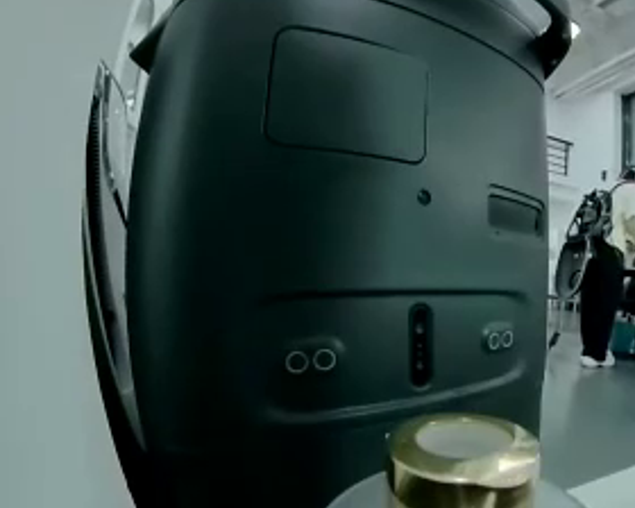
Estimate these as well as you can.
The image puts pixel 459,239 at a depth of 363 millimeters.
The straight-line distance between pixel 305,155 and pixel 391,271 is 134 millimeters.
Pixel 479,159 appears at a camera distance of 378 millimeters.
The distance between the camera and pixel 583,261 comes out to 1837 millimeters.
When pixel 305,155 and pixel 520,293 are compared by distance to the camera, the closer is pixel 305,155.
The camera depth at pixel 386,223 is 344 millimeters.
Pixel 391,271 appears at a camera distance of 342 millimeters.
